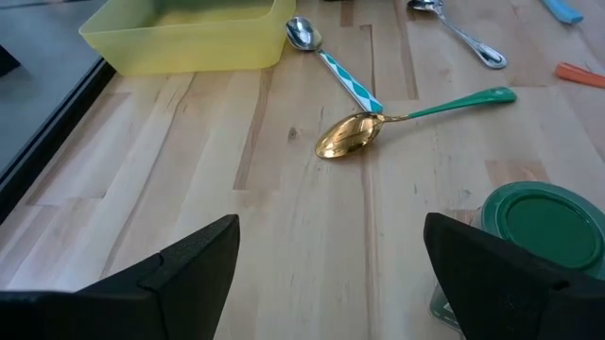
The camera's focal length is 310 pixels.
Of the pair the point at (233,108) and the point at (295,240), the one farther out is the point at (233,108).
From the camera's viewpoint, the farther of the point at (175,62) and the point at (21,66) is the point at (21,66).
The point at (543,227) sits 11.4 cm from the camera.
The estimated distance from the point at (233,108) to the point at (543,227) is 30.5 cm.
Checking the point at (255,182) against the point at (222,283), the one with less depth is the point at (222,283).
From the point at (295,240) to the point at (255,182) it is 7.0 cm.
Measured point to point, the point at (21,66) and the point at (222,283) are 324.4 cm apart.
